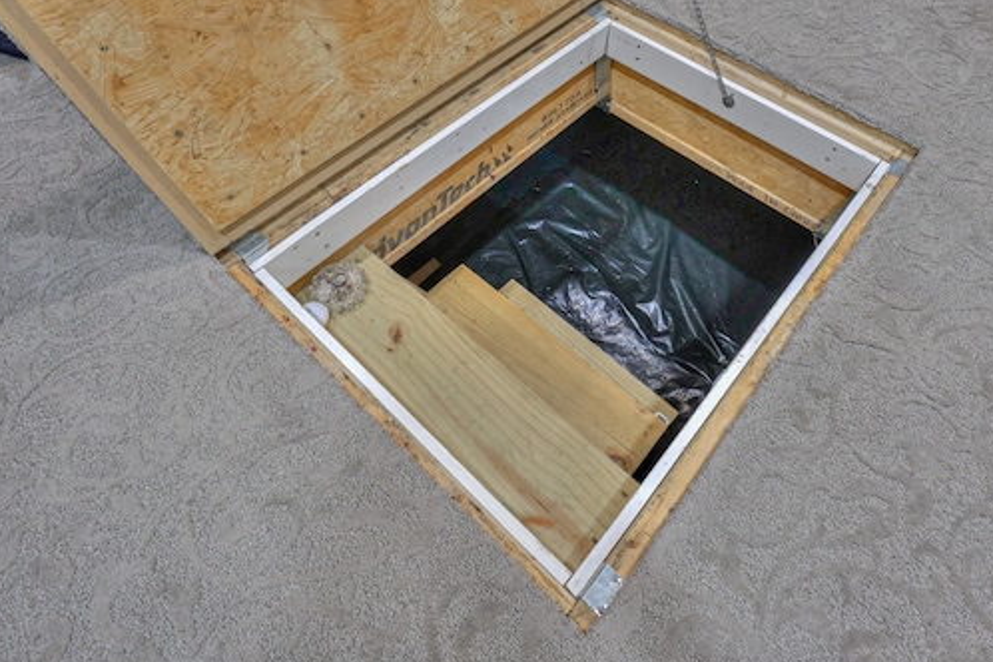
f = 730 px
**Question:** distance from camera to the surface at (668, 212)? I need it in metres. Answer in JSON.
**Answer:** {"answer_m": 2.07}

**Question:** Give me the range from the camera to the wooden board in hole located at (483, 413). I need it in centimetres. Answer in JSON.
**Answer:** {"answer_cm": 123}

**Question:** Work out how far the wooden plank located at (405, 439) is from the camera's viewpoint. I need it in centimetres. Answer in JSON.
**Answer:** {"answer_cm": 110}

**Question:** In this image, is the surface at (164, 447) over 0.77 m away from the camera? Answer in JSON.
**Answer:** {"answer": true}

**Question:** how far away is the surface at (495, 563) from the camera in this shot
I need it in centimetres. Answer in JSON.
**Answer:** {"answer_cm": 101}

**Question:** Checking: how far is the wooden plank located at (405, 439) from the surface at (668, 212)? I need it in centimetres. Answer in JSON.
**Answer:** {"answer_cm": 119}

